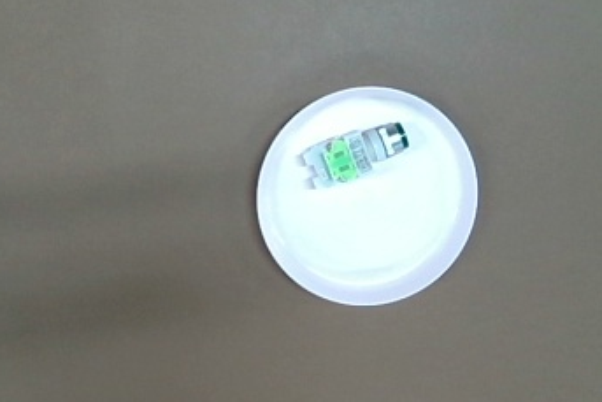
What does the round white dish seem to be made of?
Probably smooth plastic or ceramic
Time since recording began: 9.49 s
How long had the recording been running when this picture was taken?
9.49 seconds
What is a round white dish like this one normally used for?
Serving or holding food
From the camera, how far is the plate seen at <367, 251> in mm? Number only.
589
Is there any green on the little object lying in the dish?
Yes, part of it is bright green.
Can you estimate how wide the plate seen at <367, 251> actually is in mm? Number only.
187
